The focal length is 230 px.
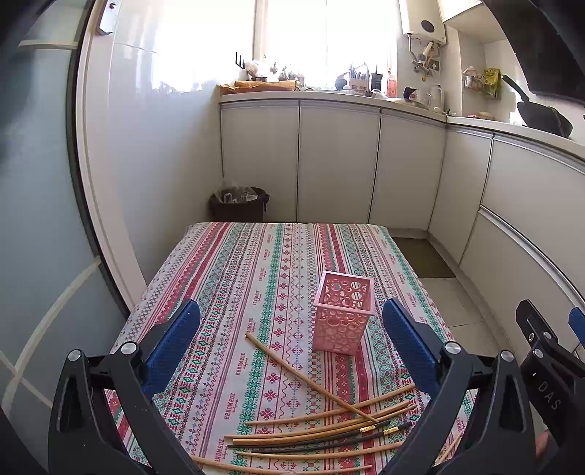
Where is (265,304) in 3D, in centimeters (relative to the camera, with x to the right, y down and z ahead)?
(-4.9, 12.1, 40.0)

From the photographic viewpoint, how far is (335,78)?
133.7 cm

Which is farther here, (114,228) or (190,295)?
(190,295)

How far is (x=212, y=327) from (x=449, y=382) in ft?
1.188

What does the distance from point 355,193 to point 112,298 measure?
112.2 centimetres

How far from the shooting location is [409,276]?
1.537ft

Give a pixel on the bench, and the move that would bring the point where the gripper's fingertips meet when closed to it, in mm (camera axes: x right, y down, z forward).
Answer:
[227,278], offset (-137, 47, 326)

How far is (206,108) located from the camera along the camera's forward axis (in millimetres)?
826

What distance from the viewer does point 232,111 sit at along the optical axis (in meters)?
0.968

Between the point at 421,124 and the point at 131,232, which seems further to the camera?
the point at 421,124

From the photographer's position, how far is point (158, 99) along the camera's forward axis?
19.59 inches

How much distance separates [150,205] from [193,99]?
474mm

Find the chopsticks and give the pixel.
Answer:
(321, 434)

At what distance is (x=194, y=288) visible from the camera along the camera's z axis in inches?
16.60

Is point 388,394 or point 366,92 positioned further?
point 366,92

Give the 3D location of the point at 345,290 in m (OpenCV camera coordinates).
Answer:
(0.079, 0.076, 0.321)

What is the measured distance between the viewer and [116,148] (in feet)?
1.255

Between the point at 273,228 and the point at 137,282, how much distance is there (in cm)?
39.8

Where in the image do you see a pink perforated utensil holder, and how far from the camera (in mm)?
[344,314], 267 mm

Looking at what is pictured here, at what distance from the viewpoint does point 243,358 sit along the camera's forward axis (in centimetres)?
29.7
